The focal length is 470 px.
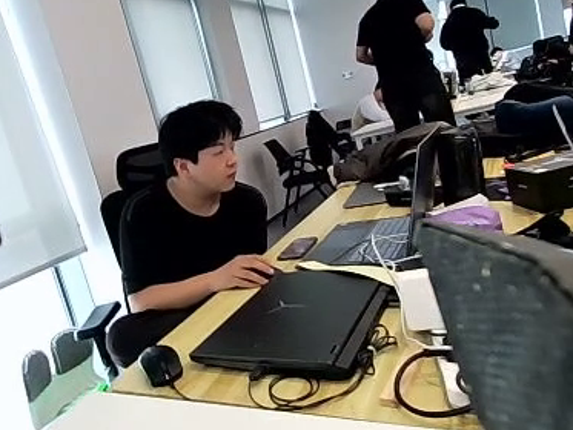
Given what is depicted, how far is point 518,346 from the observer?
7.4 cm

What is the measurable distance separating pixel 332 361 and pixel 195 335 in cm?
31.5

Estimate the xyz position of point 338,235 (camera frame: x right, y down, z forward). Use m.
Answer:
(0.134, 0.054, 1.280)

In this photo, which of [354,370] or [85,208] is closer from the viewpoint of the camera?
[354,370]

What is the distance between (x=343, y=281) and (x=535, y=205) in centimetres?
54.0

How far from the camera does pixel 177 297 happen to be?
1090 mm

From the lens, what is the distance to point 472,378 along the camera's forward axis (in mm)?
86

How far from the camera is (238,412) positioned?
0.596 meters

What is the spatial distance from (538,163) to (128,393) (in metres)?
1.050

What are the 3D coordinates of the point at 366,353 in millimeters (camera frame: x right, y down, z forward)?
(105, 190, 672)

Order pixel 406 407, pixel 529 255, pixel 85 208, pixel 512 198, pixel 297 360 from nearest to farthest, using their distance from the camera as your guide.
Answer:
pixel 529 255
pixel 406 407
pixel 297 360
pixel 512 198
pixel 85 208

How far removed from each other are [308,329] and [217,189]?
0.599m

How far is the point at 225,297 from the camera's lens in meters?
1.021

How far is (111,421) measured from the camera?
0.623 m

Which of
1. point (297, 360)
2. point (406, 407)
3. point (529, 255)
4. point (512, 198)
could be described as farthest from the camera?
point (512, 198)

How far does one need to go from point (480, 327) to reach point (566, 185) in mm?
1209

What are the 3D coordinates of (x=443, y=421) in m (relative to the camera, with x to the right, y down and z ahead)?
(0.161, 0.218, 0.536)

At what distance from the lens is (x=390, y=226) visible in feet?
4.031

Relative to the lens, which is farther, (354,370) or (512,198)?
(512,198)

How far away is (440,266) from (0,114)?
76.40 inches

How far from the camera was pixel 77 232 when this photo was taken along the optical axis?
1.848 meters

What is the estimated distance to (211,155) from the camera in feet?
3.909
